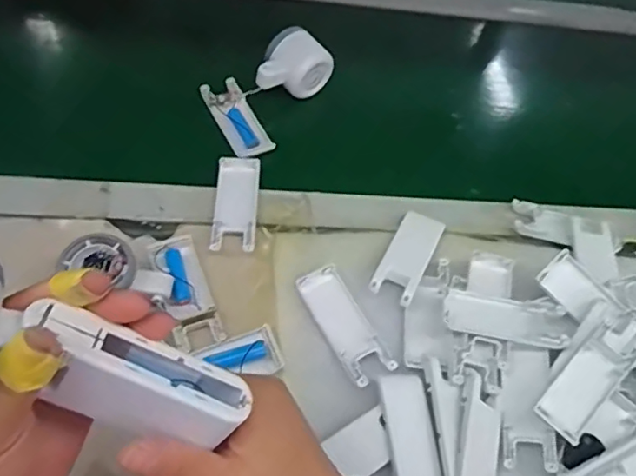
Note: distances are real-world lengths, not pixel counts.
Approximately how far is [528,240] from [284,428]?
0.357m

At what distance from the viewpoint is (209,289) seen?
0.477 metres

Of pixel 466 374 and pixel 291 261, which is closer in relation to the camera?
pixel 466 374

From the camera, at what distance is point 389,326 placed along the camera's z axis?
1.567 ft

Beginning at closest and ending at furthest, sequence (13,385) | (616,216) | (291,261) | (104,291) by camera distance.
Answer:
(13,385) → (104,291) → (291,261) → (616,216)

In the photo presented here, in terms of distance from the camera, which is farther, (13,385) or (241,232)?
(241,232)

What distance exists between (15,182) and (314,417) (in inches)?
13.56

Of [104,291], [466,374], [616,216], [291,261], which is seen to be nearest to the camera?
[104,291]

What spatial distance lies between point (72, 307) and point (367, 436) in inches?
10.41

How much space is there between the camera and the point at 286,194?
1.787 feet

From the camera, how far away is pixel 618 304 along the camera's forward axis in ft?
1.588

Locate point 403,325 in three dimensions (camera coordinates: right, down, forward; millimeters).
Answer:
(74, 76, 480)

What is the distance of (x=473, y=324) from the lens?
1.536 ft

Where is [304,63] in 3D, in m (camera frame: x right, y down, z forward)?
(-0.014, -0.183, 0.582)

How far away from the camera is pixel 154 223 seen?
507 millimetres

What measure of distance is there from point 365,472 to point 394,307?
0.142 m

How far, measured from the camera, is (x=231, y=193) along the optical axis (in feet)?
1.725

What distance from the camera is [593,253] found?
53.3cm

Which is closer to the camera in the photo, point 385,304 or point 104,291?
point 104,291

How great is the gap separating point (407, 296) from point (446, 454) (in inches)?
5.08

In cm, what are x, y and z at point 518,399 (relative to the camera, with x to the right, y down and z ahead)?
(16.2, 13.0, 44.9)

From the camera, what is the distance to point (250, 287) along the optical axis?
48.6cm

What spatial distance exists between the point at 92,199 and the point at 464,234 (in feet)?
1.167
